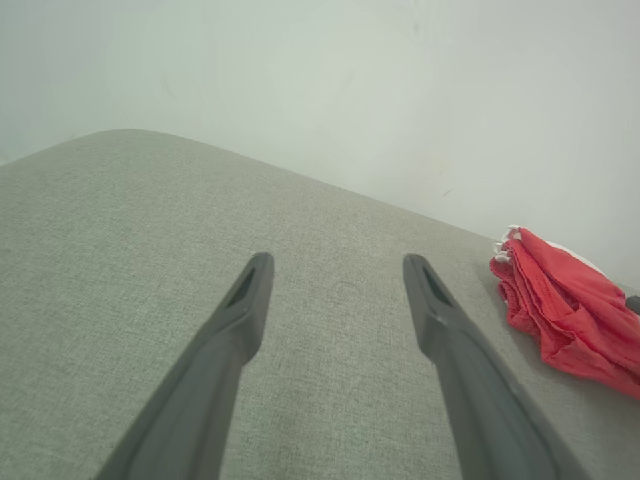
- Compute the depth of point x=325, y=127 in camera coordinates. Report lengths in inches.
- approximately 24.5 inches
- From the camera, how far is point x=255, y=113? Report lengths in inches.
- approximately 24.5 inches
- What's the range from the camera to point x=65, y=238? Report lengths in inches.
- approximately 9.6 inches
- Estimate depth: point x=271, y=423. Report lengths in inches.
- approximately 7.0 inches
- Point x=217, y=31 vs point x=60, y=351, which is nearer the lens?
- point x=60, y=351
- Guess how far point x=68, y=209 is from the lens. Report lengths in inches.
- approximately 10.7 inches
